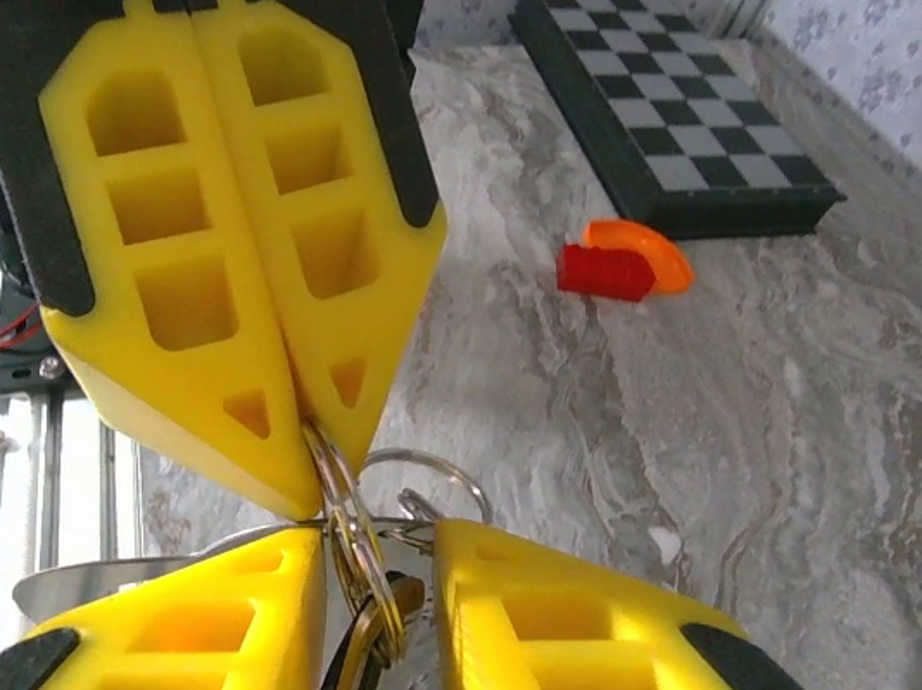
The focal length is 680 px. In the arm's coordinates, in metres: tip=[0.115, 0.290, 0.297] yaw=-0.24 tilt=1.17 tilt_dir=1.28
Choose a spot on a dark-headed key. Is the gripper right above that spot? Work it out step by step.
Dark-headed key: pixel (368, 649)
Spot straight below the gripper: (381, 555)
Error right in the image ≈ -0.002 m
Error up in the image ≈ -0.011 m
Image right, in the arm's axes = (cos(yaw), sin(yaw)) = (cos(-0.24), sin(-0.24)) = (0.971, -0.238)
Image up, in the arm's axes = (-sin(yaw), cos(yaw)) = (0.238, 0.971)
Move = error right × image right + error up × image up = -0.002 × (0.971, -0.238) + (-0.011) × (0.238, 0.971) = (-0.005, -0.010) m
Target = tip + move = (0.115, 0.290) + (-0.005, -0.010) = (0.110, 0.280) m
Length of the move = √((-0.005)² + (-0.010)²) = 0.011 m
Lined up (within 0.02 m)? 0.011 < 0.02, so yes
